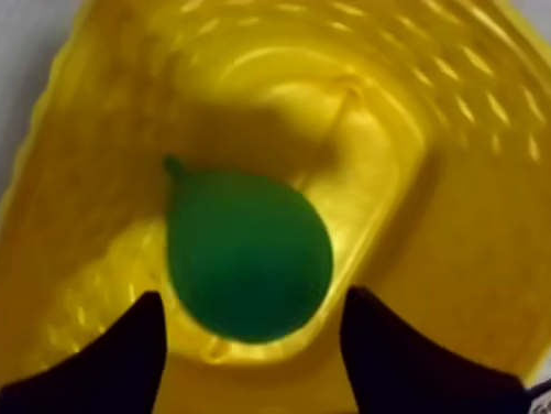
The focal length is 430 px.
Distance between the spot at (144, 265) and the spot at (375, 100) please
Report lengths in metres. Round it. About 0.15 metres
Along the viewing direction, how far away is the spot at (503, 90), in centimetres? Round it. About 15 centimetres
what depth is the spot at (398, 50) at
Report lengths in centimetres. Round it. About 18 centimetres
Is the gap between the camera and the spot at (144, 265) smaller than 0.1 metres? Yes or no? No
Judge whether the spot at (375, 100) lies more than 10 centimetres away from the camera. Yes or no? Yes
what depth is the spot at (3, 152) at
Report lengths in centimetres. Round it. About 21 centimetres
